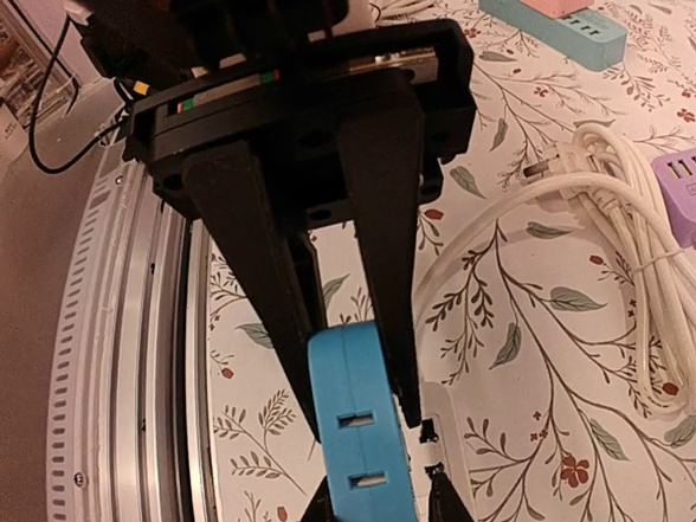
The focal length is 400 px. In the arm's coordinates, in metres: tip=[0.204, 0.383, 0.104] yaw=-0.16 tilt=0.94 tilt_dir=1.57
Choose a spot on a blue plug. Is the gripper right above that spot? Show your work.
Blue plug: pixel (361, 462)
Spot straight below the gripper: (385, 490)
Gap right in the image: about 0.000 m
Gap up in the image: about 0.006 m
Image right, in the arm's axes = (cos(yaw), sin(yaw)) = (cos(-0.16), sin(-0.16)) = (0.987, -0.159)
Image up, in the arm's axes = (-sin(yaw), cos(yaw)) = (0.159, 0.987)
Move = gap right * image right + gap up * image up = 0.000 * (0.987, -0.159) + 0.006 * (0.159, 0.987) = (0.001, 0.006) m
New position = tip + move = (0.204, 0.383) + (0.001, 0.006) = (0.205, 0.389) m
Length of the move = sqrt(0.001^2 + 0.006^2) = 0.006 m
Lined up (within 0.02 m)? 0.006 < 0.02, so yes
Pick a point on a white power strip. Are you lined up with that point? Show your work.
White power strip: pixel (448, 440)
Spot straight below the gripper: (385, 490)
Gap right in the image: about 0.011 m
Gap up in the image: about 0.020 m
Image right, in the arm's axes = (cos(yaw), sin(yaw)) = (cos(-0.16), sin(-0.16)) = (0.987, -0.159)
Image up, in the arm's axes = (-sin(yaw), cos(yaw)) = (0.159, 0.987)
Move = gap right * image right + gap up * image up = 0.011 * (0.987, -0.159) + 0.020 * (0.159, 0.987) = (0.014, 0.018) m
New position = tip + move = (0.204, 0.383) + (0.014, 0.018) = (0.218, 0.401) m
Length of the move = sqrt(0.014^2 + 0.018^2) = 0.023 m
Lined up (within 0.02 m)? 0.023 >= 0.02, so no
